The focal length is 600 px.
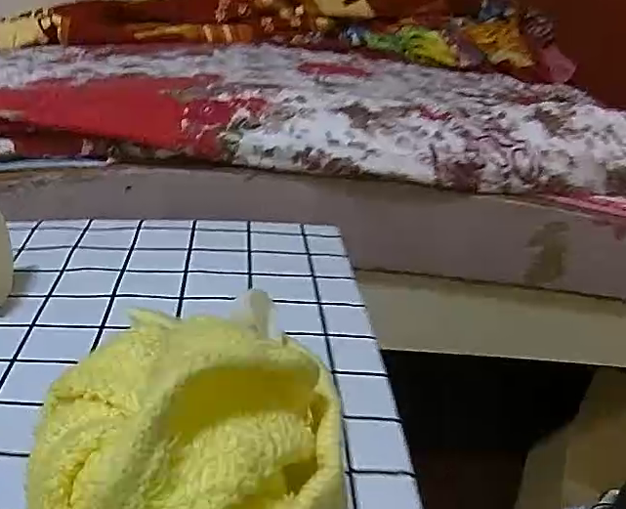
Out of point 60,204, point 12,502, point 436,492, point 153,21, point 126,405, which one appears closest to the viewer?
point 126,405

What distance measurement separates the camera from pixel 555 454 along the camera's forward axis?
833 millimetres

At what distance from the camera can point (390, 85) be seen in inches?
32.57

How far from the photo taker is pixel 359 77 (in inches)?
34.49

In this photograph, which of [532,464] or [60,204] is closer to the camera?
[60,204]

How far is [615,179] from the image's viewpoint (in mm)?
655

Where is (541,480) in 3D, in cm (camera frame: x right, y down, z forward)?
(35.6, 30.4, 80.7)

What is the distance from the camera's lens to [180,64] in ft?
2.80

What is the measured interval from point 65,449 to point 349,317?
0.31 m

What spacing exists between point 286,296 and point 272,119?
0.791 ft

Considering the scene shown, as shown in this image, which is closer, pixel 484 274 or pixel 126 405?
pixel 126 405

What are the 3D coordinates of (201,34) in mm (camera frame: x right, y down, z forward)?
(-219, -501, 1283)

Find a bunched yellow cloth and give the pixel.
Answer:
(187, 486)

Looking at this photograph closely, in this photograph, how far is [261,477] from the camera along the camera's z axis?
0.08 metres

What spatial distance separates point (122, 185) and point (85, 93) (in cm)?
12.3

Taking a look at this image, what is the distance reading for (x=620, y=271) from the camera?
0.67 meters

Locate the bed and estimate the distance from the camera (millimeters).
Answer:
(236, 124), 569 millimeters

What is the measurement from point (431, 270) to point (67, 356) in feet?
1.36

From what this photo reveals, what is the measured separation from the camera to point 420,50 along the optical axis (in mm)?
1251
